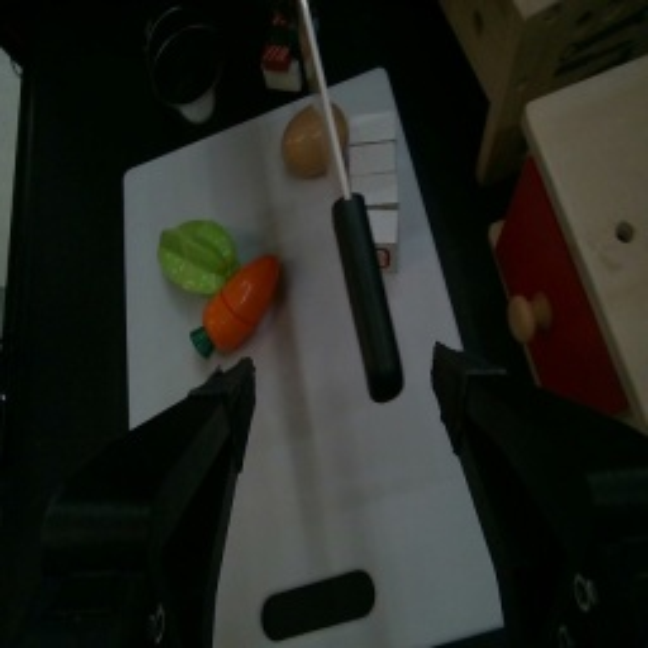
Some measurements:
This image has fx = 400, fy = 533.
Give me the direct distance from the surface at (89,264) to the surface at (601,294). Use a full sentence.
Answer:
The vector from the surface at (89,264) to the surface at (601,294) has a length of 424 mm.
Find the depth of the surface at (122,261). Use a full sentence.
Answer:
The scene depth at the surface at (122,261) is 389 mm.
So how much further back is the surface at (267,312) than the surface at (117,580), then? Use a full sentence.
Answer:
From the viewpoint, the surface at (267,312) is farther than the surface at (117,580) by approximately 270 mm.
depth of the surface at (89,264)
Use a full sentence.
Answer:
From the lens, the surface at (89,264) is about 397 mm away.
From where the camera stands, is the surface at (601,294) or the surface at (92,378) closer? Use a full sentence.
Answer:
Between the surface at (92,378) and the surface at (601,294), the nearer to the camera turns out to be the surface at (601,294).
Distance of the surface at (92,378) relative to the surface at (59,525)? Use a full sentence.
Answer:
The vector from the surface at (59,525) to the surface at (92,378) has a length of 327 mm.
